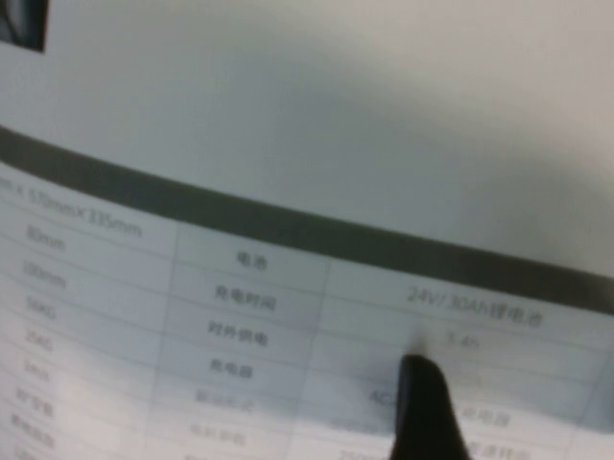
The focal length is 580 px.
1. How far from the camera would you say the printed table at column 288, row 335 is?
Approximately 12.1 cm.
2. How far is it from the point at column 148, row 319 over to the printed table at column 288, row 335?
I'd say 3.0 cm.
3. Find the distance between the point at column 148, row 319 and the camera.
Roughly 12.4 cm from the viewpoint.
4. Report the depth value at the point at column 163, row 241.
Around 12.1 cm.
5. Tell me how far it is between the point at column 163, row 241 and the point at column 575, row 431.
Around 9.2 cm, point to point.
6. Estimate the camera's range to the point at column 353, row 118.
The camera is 11.2 cm from the point at column 353, row 118.
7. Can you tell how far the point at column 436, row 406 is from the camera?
Its depth is about 9.4 cm.
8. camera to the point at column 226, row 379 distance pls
I'd say 12.4 cm.
